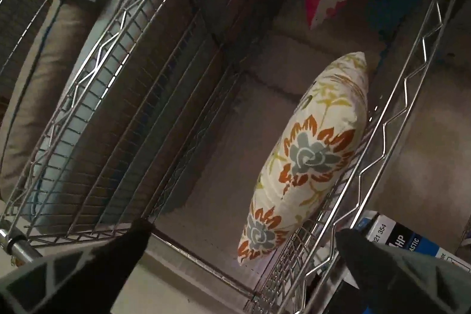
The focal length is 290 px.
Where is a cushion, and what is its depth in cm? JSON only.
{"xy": [314, 151], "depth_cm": 32.9}
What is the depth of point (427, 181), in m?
0.746
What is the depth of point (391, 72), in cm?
72.0
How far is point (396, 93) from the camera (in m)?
0.306
